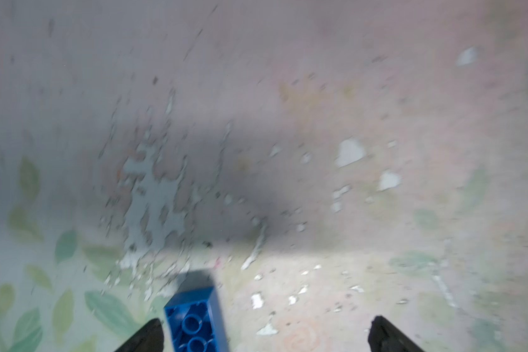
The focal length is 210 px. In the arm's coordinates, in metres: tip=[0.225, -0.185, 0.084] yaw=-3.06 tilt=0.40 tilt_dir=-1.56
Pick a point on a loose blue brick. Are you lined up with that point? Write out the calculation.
Loose blue brick: pixel (200, 332)
Spot straight below the gripper: (261, 265)
Error right in the image ≈ -0.044 m
Error up in the image ≈ -0.039 m
Image right, in the arm's axes = (cos(yaw), sin(yaw)) = (cos(-3.06), sin(-3.06)) = (-0.997, -0.082)
Image up, in the arm's axes = (-sin(yaw), cos(yaw)) = (0.082, -0.997)
Move = error right · image right + error up · image up = -0.044 · (-0.997, -0.082) + (-0.039) · (0.082, -0.997) = (0.041, 0.042) m
Target = tip + move = (0.225, -0.185) + (0.041, 0.042) = (0.266, -0.143) m
Length of the move = √(0.041² + 0.042²) = 0.059 m
Lined up (within 0.02 m)? 0.059 ≥ 0.02, so no
